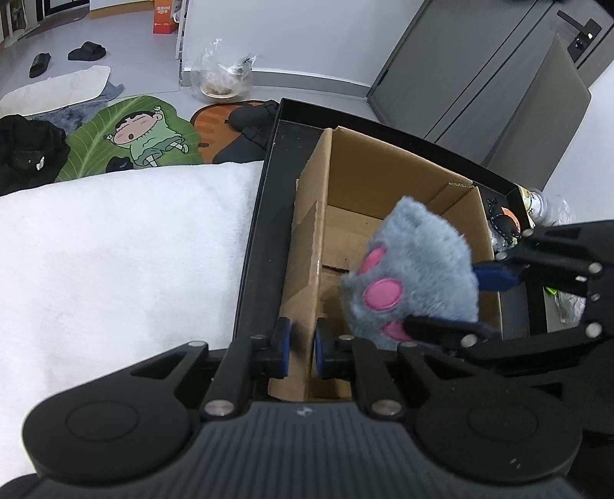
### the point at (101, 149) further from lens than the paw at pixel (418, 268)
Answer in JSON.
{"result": true}

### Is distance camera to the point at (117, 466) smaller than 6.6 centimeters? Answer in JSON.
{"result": true}

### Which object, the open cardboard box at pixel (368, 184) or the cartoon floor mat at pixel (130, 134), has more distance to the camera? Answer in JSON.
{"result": "cartoon floor mat"}

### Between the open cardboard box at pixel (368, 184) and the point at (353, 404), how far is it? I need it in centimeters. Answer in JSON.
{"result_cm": 21.4}

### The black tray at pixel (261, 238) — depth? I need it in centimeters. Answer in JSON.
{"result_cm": 25.3}

